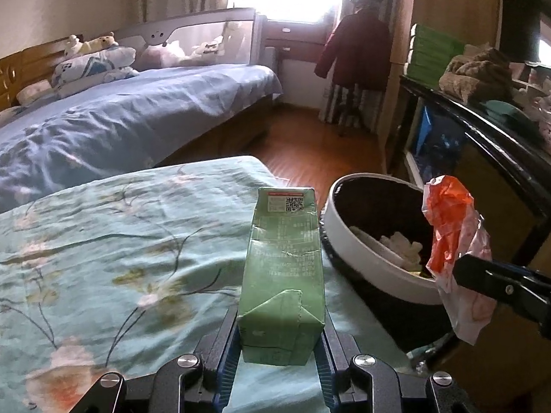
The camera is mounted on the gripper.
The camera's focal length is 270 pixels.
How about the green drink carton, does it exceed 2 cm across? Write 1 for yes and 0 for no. 1
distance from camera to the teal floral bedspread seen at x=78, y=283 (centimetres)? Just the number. 20.7
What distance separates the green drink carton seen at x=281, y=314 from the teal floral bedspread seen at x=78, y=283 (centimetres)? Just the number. 22.8
